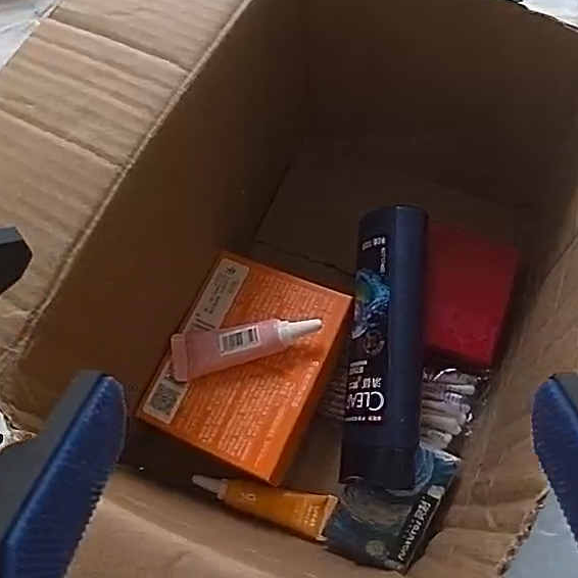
1. When the cardboard box at <214, 94> is moved to the dark blue bottle, is the motion up or down in the image?
Down.
2. Which horizontal direction does the dark blue bottle take toward the cardboard box at <214, 94> in this image, right or left?
Left.
3. With fingers that open to 1 cm, is the dark blue bottle narrow enough for the gripper to close around it?
Nope.
